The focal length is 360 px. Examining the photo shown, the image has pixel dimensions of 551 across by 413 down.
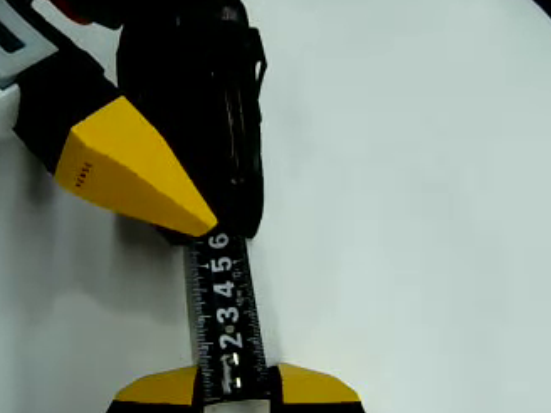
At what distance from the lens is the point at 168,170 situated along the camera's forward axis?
0.10 m

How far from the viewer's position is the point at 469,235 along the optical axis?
15.9 cm

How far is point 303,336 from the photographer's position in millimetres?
138

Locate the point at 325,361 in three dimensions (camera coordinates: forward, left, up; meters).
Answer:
(0.134, -0.021, -0.063)

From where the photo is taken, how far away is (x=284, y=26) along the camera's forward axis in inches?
8.76

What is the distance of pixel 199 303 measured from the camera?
117 mm

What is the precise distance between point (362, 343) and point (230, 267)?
0.212ft

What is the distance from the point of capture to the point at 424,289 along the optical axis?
0.15m

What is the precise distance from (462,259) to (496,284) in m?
0.02

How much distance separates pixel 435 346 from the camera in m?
0.14

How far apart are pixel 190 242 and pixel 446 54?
21.6 centimetres

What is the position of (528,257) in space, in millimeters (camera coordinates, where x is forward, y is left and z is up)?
(155, -136, -29)

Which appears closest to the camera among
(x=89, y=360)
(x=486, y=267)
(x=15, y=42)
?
(x=15, y=42)

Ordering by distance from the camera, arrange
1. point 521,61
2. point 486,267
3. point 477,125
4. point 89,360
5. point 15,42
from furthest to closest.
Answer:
point 521,61 > point 477,125 > point 486,267 > point 89,360 > point 15,42

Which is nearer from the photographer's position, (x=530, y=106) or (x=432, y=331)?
(x=432, y=331)

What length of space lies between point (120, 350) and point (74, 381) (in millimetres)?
27

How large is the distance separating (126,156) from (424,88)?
18.5 centimetres

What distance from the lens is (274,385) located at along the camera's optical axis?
10.2 cm

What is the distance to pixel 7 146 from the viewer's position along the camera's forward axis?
0.17m

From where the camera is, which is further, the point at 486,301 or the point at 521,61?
the point at 521,61

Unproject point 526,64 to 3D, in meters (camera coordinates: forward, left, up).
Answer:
(0.226, -0.214, 0.113)

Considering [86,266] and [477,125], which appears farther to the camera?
[477,125]
